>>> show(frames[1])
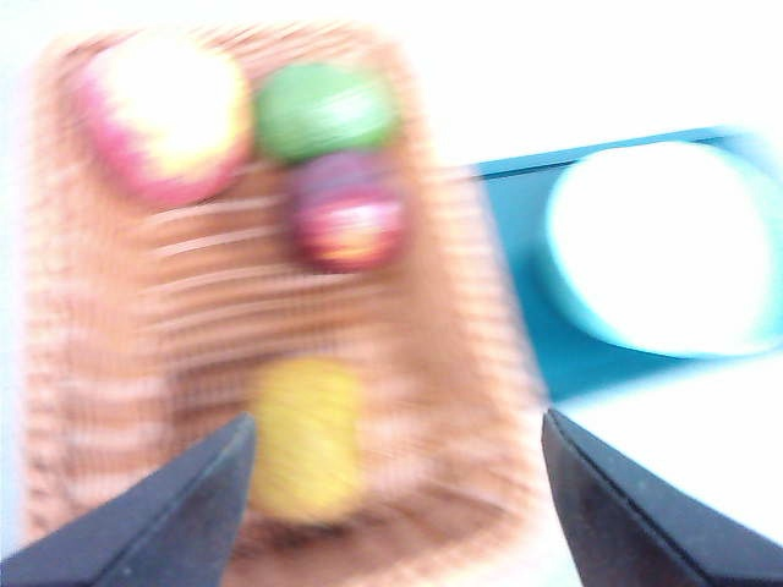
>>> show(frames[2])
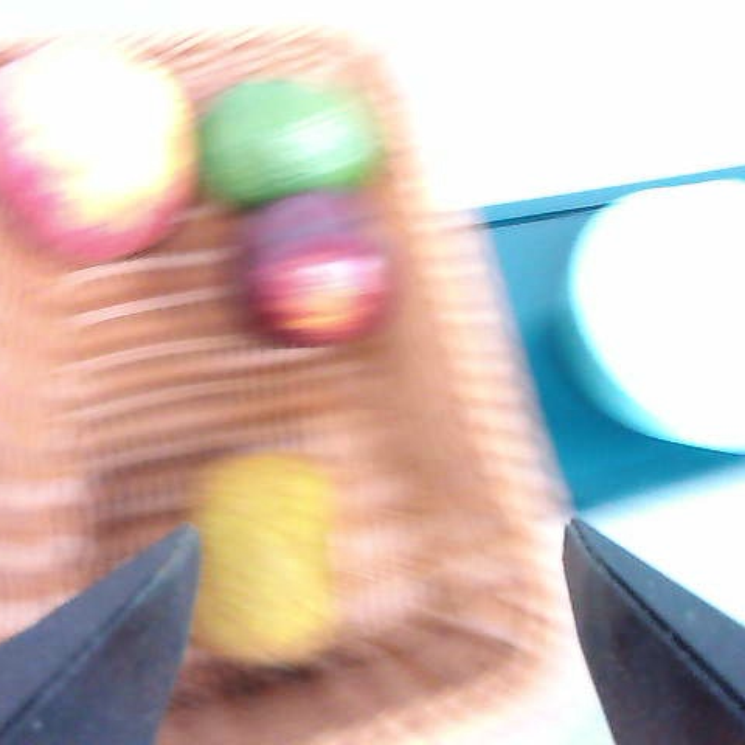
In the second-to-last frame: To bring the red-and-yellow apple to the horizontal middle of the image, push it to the right.
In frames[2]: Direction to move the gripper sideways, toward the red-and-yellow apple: left.
